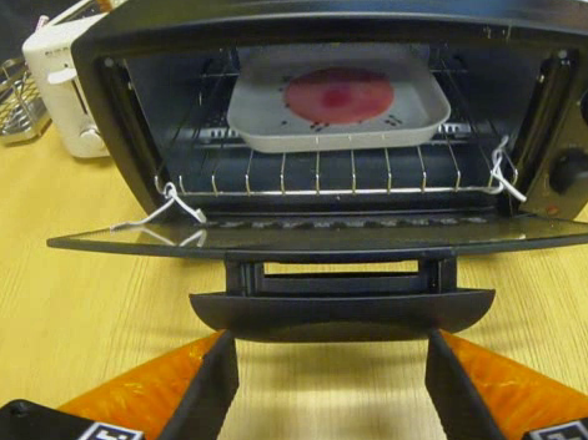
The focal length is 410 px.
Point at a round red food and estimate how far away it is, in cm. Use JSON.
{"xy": [337, 95], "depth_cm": 28.8}
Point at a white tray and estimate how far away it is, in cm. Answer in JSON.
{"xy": [276, 132], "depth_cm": 25.1}
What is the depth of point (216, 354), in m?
0.12
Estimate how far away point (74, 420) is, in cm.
6.5
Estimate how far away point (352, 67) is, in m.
0.32
